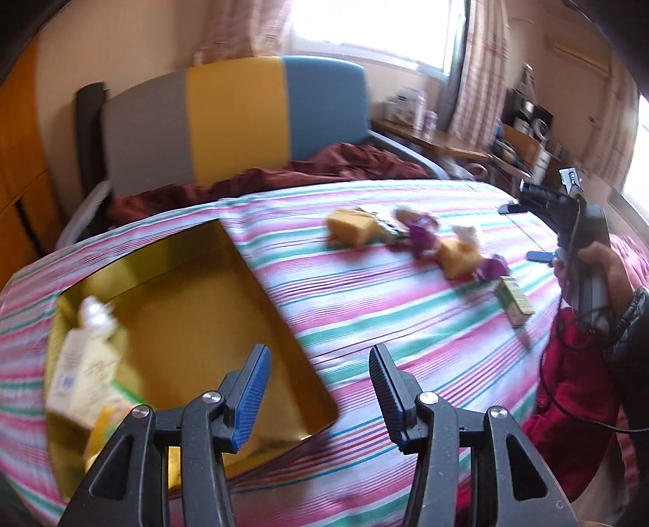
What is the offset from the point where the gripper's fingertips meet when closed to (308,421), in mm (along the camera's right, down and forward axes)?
(-9, 85, 59)

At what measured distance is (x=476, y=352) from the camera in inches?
9.46

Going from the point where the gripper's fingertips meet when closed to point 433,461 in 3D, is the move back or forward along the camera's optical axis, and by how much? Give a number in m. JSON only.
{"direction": "back", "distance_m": 0.084}

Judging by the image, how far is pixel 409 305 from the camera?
286 millimetres

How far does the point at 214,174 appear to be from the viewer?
0.833 m

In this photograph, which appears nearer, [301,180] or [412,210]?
[412,210]

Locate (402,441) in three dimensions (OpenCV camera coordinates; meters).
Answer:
(0.026, 0.049, 0.062)

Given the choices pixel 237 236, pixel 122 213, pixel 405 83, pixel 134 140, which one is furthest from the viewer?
pixel 405 83

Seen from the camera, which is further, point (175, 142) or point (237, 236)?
point (175, 142)

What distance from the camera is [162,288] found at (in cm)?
28.1

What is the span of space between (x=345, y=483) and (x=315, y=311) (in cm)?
17.8

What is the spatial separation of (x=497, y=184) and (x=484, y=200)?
160.7 centimetres

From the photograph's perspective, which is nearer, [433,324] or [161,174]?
[433,324]

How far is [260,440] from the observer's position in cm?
17.4

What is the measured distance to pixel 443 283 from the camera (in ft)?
1.037

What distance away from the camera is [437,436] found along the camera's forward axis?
0.055 meters

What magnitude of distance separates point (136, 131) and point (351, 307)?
3.230 feet

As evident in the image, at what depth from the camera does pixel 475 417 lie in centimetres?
6.6

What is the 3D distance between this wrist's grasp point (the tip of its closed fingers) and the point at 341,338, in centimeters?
12.2

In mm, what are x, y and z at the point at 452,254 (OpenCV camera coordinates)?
(188, -38, 315)

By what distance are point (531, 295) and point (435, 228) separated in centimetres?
21.3

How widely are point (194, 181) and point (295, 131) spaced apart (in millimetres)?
437

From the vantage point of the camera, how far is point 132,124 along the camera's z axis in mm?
588

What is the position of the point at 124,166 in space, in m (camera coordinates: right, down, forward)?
(-0.742, -0.440, 0.657)

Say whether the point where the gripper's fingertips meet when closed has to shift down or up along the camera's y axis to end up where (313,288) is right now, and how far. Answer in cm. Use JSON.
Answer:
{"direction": "up", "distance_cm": 2.7}

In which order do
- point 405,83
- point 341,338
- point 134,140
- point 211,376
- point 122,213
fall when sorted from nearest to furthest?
point 211,376, point 341,338, point 122,213, point 134,140, point 405,83

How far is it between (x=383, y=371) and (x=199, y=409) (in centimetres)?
7.0
